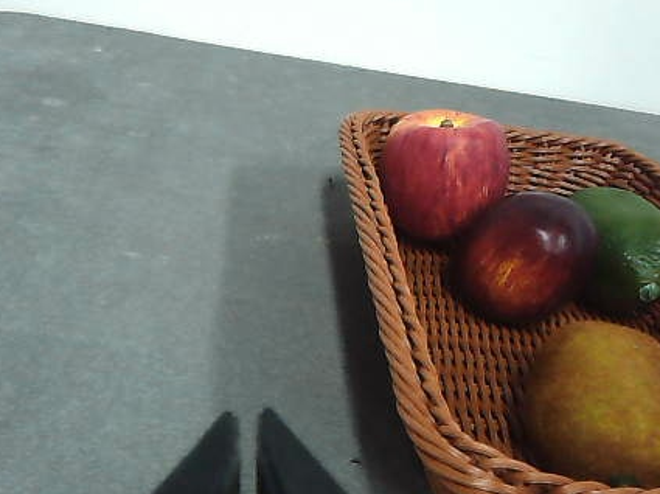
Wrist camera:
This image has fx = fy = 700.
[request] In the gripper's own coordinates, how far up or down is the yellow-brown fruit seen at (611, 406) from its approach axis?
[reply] The gripper should go 6.8 cm down.
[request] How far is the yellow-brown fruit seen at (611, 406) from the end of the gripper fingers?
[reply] About 18.7 cm.
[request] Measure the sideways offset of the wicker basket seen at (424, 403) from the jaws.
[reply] 5.3 cm right, more or less.
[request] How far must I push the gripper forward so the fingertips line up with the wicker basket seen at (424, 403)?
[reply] Looks like 8.2 cm.
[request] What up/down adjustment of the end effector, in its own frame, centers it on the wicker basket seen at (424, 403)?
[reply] Shift 4.5 cm down.
